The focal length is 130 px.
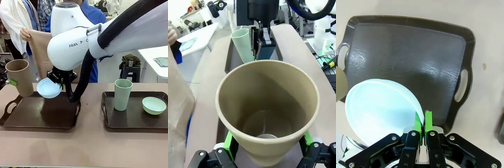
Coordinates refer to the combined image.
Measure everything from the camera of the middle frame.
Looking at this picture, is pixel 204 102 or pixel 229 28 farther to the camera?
pixel 229 28

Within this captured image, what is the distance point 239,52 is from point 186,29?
17.073ft

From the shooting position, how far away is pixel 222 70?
0.662 metres

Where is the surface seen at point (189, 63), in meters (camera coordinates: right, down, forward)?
(-1.555, -0.498, 2.866)

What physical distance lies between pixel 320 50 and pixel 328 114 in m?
0.587

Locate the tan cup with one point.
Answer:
[266,109]

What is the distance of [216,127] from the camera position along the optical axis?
0.442 m

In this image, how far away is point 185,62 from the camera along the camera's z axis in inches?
117.29

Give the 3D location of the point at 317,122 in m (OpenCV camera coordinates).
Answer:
(0.211, 0.125, 0.362)

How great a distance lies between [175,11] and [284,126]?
221.49 inches

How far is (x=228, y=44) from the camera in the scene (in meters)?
0.854

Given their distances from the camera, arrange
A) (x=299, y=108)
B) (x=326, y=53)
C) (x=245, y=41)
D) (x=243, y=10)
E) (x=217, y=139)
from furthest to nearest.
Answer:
(x=326, y=53) > (x=245, y=41) > (x=217, y=139) > (x=243, y=10) > (x=299, y=108)

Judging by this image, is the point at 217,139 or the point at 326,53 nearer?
the point at 217,139

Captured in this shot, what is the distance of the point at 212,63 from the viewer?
734mm

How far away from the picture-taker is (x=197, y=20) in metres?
3.879

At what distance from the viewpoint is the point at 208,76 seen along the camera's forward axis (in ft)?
2.158

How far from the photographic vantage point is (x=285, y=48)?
2.174 ft

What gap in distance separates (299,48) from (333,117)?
1.362 feet
